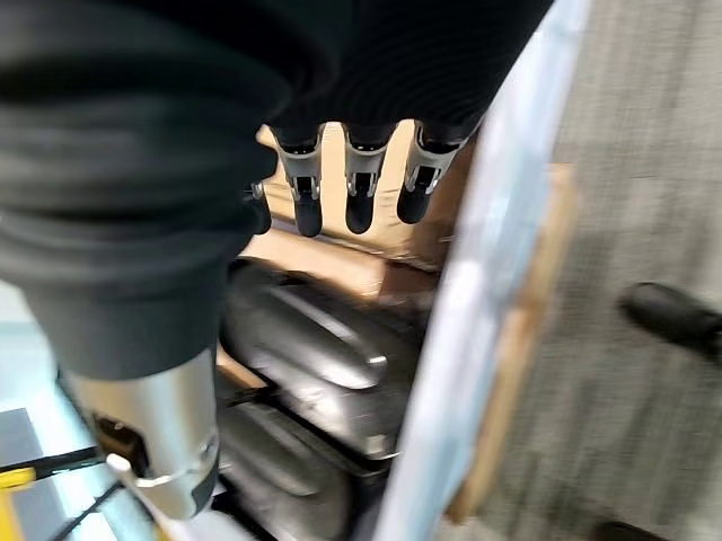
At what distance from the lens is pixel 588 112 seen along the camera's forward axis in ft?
1.796

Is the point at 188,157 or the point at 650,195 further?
the point at 650,195

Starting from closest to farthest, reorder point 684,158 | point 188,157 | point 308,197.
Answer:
point 188,157
point 308,197
point 684,158

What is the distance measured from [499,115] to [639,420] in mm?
569

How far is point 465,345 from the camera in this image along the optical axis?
0.202 metres

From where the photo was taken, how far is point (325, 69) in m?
0.061

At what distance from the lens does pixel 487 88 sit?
3.07 inches

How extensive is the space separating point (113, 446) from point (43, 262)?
3.9cm

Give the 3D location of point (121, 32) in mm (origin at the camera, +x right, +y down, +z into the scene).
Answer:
(-24, -27, 38)

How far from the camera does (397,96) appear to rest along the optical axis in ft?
0.253

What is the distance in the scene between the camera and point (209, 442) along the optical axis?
0.250 feet

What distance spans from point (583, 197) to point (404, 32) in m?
0.618

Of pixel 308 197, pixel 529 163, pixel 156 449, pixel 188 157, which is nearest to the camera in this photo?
pixel 188 157

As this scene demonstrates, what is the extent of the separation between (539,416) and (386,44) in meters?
0.681

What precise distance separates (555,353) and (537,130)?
49.5 centimetres

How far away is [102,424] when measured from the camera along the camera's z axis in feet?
0.213

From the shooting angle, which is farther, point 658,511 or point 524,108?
point 658,511

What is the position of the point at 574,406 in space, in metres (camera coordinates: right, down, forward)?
(0.369, 0.190, 0.572)

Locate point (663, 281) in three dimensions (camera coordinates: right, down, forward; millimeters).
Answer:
(450, -9, 501)

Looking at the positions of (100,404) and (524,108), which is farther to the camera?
(524,108)

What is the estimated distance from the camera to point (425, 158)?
0.428 ft

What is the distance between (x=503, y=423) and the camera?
534mm

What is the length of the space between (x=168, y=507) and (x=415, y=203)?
138mm
